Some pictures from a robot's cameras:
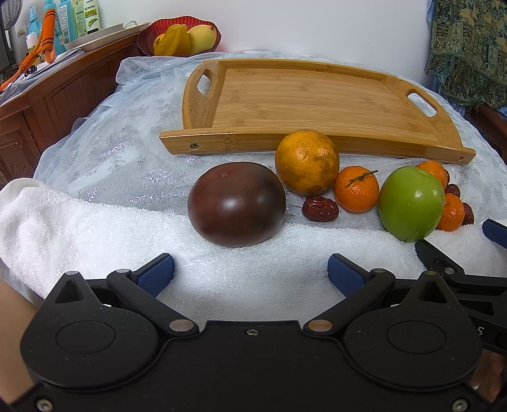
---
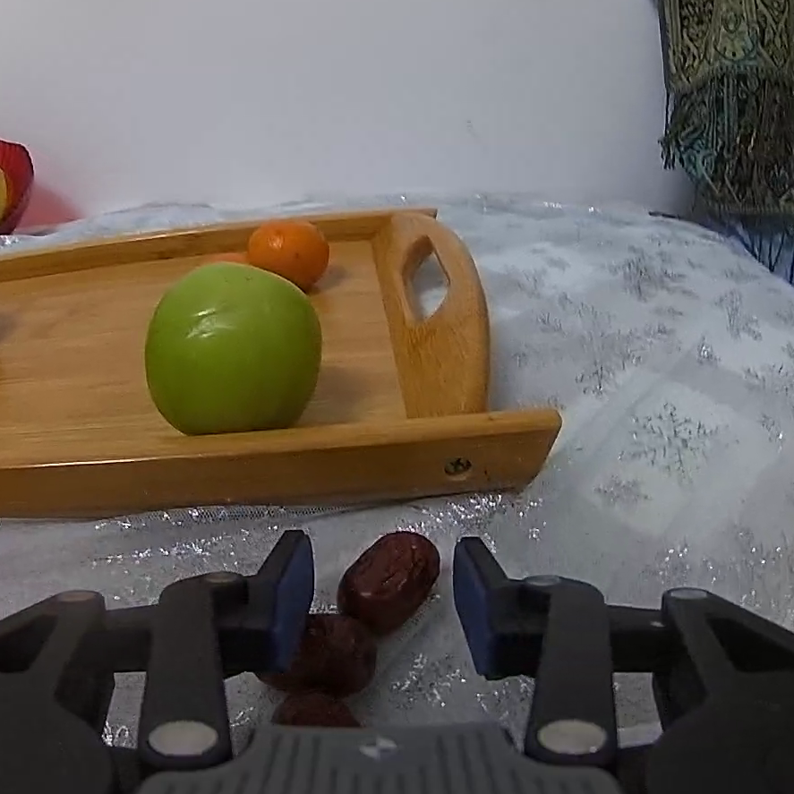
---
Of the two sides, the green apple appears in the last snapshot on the left.
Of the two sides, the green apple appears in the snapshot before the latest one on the right.
